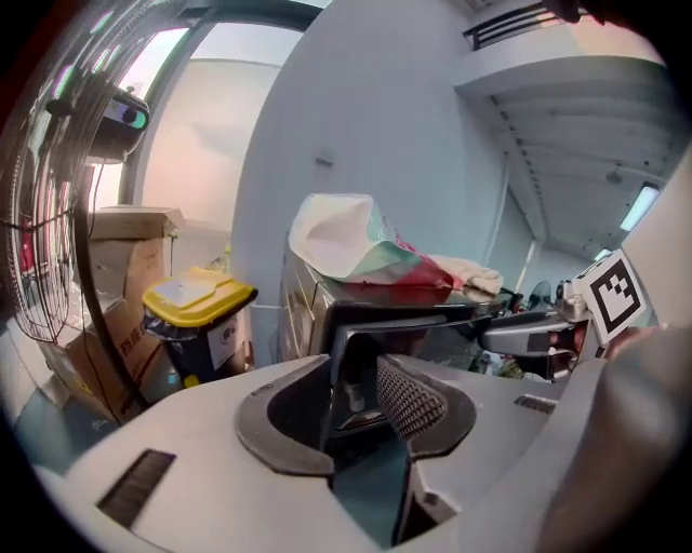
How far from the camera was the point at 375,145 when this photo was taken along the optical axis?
764 millimetres

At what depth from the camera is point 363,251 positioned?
127 mm

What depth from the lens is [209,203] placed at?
0.83m

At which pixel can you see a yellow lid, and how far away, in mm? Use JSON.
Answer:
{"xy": [200, 309], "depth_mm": 433}

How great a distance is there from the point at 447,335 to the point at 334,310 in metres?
0.11

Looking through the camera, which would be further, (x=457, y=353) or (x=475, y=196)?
(x=475, y=196)

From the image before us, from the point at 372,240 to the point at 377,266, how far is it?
2.7 centimetres

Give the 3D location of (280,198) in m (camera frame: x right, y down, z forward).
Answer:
(-0.327, -0.369, 0.697)

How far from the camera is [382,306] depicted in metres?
0.13

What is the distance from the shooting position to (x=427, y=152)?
89.0cm

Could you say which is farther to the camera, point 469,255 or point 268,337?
point 469,255

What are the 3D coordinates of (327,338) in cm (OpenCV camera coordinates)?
(-1.8, 4.9, 12.3)

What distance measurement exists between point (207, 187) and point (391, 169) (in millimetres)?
1177

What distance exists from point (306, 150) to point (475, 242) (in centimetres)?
172.4

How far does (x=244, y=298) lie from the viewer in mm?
630

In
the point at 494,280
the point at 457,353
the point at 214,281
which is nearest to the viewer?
the point at 457,353

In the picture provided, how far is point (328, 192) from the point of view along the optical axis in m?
0.78

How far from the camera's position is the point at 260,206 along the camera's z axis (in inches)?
26.47
